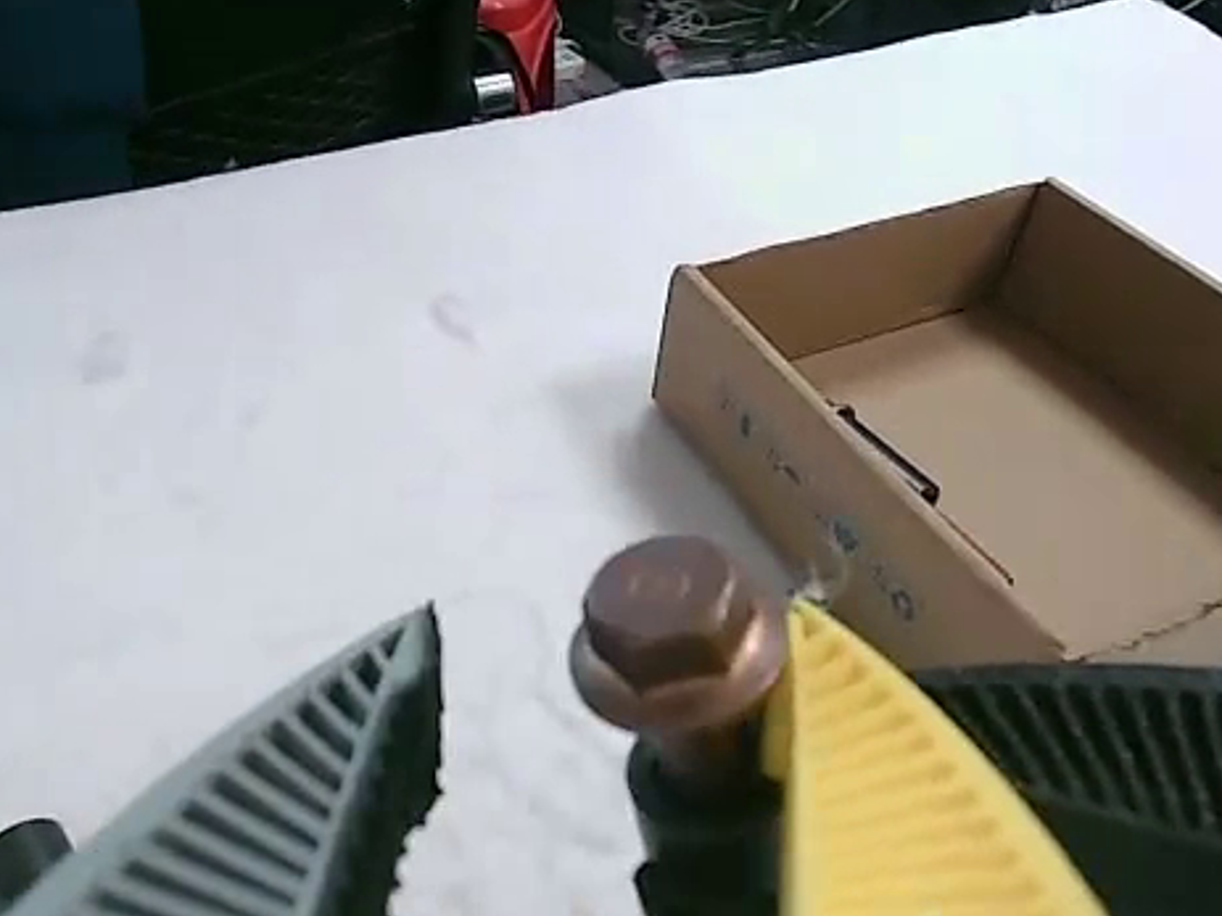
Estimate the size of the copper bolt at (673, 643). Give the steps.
True size ≈ 1.8 cm
Opposite edges: (594, 580), (755, 707)
Size in pixels = √((755 - 594)² + (707 - 580)²) = 205 px
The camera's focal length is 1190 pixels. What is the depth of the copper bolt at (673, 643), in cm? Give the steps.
Depth = focal length · true size / size in pixels = 1190 · 1.8 / 205 = 10.4 cm
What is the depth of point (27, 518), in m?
0.331
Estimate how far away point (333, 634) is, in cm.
30.2
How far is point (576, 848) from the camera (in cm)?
25.9
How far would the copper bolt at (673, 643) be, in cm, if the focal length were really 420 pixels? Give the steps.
Depth = focal length · true size / size in pixels = 420 · 1.8 / 205 = 3.7 cm
